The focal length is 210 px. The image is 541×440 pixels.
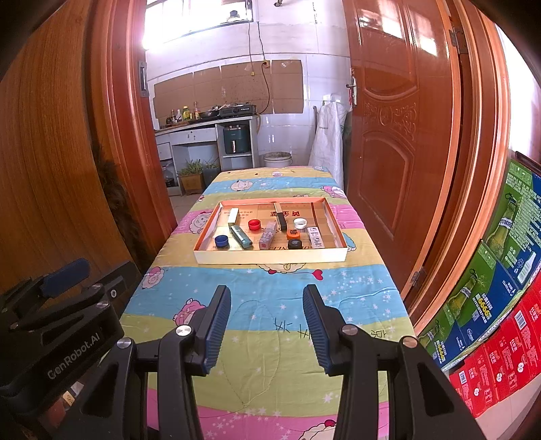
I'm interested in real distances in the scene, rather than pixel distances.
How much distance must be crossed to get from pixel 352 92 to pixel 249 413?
4.638 ft

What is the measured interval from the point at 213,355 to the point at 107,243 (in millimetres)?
367

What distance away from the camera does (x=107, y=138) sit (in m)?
0.292

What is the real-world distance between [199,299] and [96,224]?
0.236m

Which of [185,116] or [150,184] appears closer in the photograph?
[150,184]

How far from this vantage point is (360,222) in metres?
0.502

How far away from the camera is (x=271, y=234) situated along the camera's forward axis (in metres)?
0.439

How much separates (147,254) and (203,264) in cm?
16.4

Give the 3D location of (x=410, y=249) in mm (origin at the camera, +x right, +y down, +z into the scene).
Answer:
(546, 52, 659)

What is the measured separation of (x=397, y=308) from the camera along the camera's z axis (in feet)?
0.925

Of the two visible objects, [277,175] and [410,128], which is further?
[277,175]

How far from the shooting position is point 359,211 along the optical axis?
3.811 feet

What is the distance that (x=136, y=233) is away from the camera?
1.325ft

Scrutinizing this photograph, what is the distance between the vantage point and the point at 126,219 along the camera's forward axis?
36.5cm

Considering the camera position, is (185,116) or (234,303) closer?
(234,303)

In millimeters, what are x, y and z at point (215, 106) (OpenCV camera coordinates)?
(-595, -1456, 1955)

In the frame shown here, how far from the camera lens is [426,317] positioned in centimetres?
59.4
